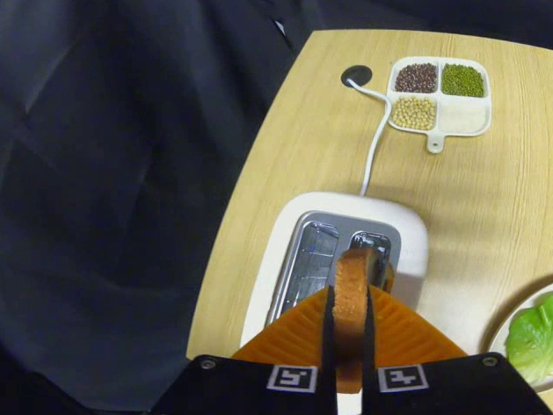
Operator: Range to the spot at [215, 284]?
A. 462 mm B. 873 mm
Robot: A
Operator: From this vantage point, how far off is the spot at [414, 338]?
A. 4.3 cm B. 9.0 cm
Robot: B
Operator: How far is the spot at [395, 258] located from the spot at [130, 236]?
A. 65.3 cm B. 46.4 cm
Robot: A
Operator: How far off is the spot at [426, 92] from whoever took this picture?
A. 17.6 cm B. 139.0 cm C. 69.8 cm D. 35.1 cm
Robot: D
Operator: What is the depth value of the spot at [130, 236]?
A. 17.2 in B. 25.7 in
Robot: B
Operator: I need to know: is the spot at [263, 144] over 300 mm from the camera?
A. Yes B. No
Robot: A
